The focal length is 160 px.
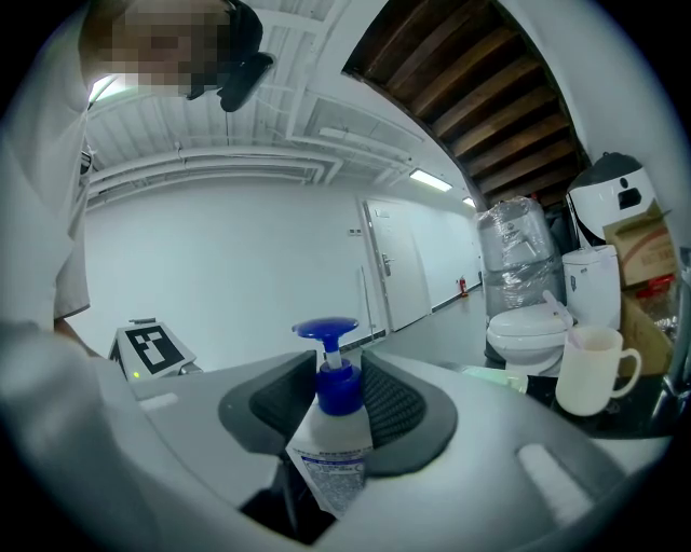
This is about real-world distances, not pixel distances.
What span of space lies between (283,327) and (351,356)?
798 millimetres

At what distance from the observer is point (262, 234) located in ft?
5.47

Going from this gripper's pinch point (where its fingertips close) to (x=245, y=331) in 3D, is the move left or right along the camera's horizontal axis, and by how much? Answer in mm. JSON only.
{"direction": "left", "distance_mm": 949}

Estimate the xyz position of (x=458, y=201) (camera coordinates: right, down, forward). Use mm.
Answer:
(3341, -2079, 3933)

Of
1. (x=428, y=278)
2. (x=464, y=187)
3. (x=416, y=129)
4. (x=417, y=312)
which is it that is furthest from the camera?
(x=464, y=187)

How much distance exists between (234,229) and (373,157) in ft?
6.51

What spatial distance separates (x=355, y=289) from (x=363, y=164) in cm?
176.0

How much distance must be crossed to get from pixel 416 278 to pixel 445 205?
8.372 feet

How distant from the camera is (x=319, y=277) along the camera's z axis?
185.8cm

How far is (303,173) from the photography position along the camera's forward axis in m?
1.89

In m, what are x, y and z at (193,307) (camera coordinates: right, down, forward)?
(-1.441, 0.340, 1.241)

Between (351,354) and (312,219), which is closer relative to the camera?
(351,354)

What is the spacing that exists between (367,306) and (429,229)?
215.7 cm

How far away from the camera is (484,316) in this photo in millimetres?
1749

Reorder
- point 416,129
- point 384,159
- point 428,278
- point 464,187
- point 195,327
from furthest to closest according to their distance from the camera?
point 464,187 → point 428,278 → point 384,159 → point 416,129 → point 195,327

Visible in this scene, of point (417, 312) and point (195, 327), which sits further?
point (417, 312)

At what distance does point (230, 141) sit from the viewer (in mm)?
1333

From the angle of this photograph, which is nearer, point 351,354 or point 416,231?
point 351,354

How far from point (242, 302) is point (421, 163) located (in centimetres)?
325.5

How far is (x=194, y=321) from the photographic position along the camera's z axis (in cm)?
122.1

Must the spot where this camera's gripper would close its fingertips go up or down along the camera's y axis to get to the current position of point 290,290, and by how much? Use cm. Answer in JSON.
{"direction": "down", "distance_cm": 13.8}

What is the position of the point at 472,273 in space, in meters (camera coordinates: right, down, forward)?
(3.374, 0.014, 3.611)

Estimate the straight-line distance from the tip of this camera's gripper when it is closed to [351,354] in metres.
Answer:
1.84

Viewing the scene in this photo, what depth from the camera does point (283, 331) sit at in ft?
5.18

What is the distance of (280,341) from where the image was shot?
1544mm

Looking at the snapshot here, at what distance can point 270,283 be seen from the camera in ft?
5.31

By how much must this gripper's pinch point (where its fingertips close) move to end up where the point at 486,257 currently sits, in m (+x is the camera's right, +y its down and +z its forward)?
(1.004, -0.162, 0.812)
